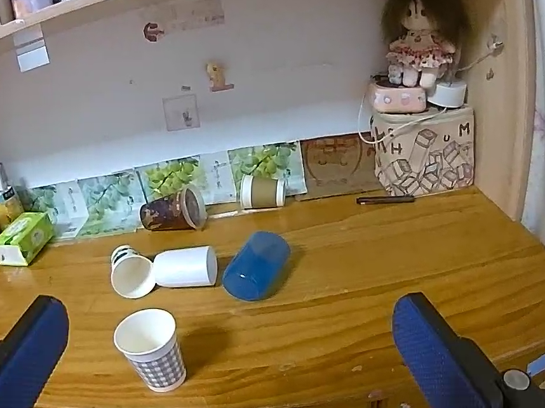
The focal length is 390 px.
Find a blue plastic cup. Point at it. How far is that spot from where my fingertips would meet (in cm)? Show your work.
Where the fingertips would meet: pixel (235, 291), depth ≈ 12.9 cm
Blue plastic cup: pixel (255, 266), depth ≈ 52.1 cm
Forward = object depth - fingertip depth = 52.1 - 12.9 = 39.2 cm
Right of the fingertips ≈ 3.0 cm
Down from the fingertips ≈ 7.6 cm
Total distance = √(forward² + right² + down²) = √(39.2² + 3.0² + 7.6²) = 40.0 cm
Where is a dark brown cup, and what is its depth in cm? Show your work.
Position in the image: (173, 210)
Edges: (139, 211), (205, 207)
Apparent span = √((205 - 139)² + (211 - 207)²) = 66 px
Actual span ≈ 13.0 cm
Distance = focal length · actual span / apparent span = 390 · 13.0 / 66 = 76.8 cm
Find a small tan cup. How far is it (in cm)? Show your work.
Position in the image: (262, 191)
Edges: (241, 192), (284, 192)
Apparent span = 284 - 241 = 43 px
Actual span ≈ 8.2 cm
Distance = focal length · actual span / apparent span = 390 · 8.2 / 43 = 74.4 cm
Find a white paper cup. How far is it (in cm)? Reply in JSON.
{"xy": [133, 280], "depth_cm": 58.7}
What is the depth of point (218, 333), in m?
0.48
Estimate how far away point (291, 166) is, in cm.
82.5
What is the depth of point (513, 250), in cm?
48.1
